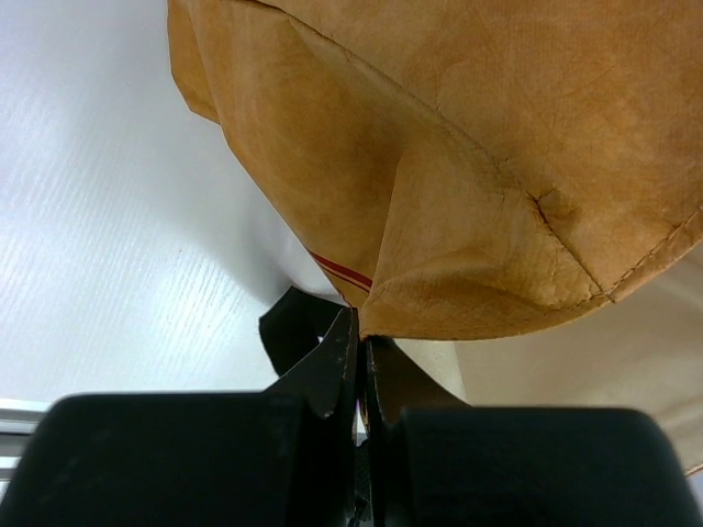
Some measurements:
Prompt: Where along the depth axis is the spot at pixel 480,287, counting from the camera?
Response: Roughly 10.2 centimetres from the viewpoint.

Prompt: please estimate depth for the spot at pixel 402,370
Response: Approximately 9.1 centimetres.

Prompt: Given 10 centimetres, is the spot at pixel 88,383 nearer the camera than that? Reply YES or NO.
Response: NO

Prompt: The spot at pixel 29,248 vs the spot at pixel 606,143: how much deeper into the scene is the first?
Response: The gap is 16.6 centimetres.

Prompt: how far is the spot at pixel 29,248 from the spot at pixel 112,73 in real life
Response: About 11.6 centimetres, straight-line.

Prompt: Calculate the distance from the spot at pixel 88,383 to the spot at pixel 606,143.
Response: Roughly 34.0 centimetres.

